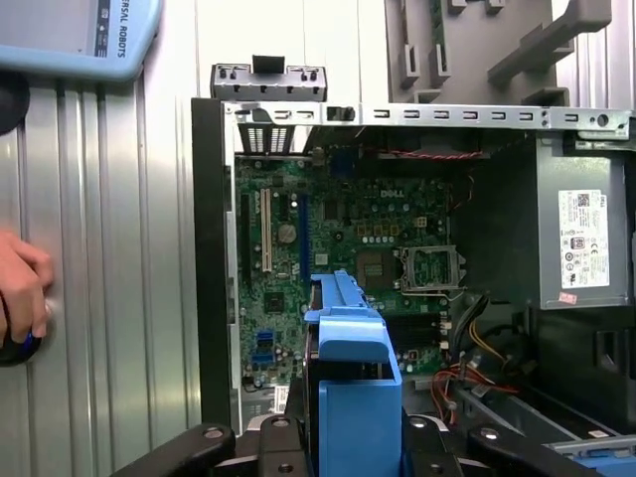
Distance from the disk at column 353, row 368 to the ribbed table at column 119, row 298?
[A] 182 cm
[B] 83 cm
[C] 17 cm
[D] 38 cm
D
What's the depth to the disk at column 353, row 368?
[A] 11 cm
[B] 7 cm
A
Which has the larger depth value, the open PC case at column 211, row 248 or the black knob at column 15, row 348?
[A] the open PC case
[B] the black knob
B
